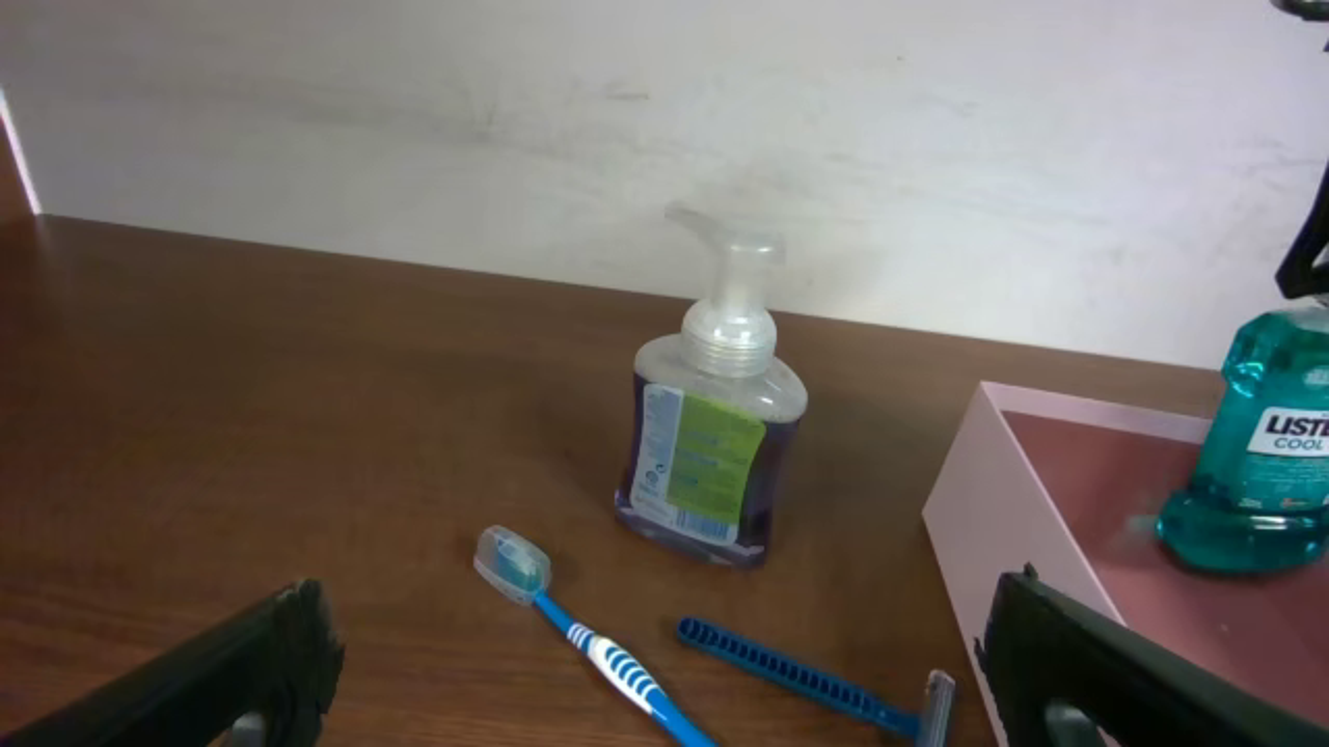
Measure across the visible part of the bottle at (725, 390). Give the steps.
Physical span ~ 7.6 cm
Endpoints: (637, 371), (805, 409)
Apparent span = sqrt((805 - 637)**2 + (409 - 371)**2) = 172 px
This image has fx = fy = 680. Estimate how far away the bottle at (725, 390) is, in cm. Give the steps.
Distance from the camera = focal length * physical span / apparent span = 680 * 7.6 / 172 = 30.0 cm
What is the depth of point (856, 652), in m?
0.30
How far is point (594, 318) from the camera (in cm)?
57.0
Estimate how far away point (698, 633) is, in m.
0.29
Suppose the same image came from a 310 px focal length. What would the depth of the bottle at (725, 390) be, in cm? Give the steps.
Distance from the camera = focal length * physical span / apparent span = 310 * 7.6 / 172 = 13.7 cm
